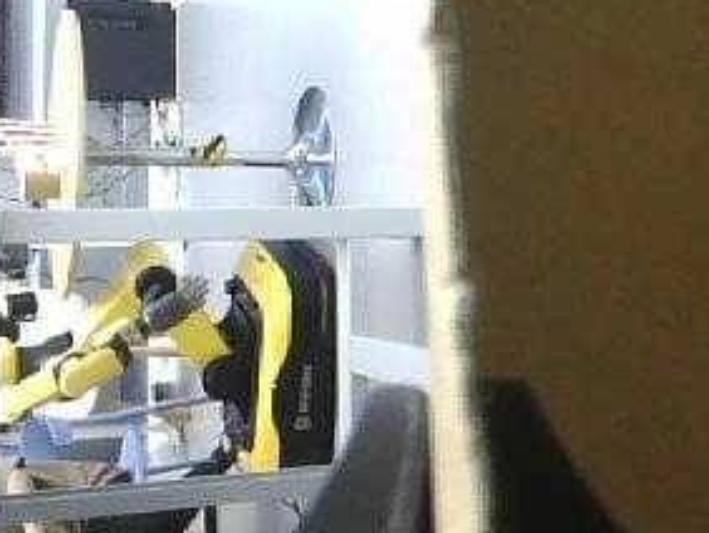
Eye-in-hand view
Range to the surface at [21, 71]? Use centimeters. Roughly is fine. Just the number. 461
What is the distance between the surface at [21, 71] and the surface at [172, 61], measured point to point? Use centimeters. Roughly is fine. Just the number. 54
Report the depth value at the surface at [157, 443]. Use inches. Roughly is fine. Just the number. 165
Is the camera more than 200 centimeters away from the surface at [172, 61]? yes
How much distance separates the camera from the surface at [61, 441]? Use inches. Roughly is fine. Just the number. 159
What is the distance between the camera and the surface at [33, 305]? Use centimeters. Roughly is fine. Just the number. 394
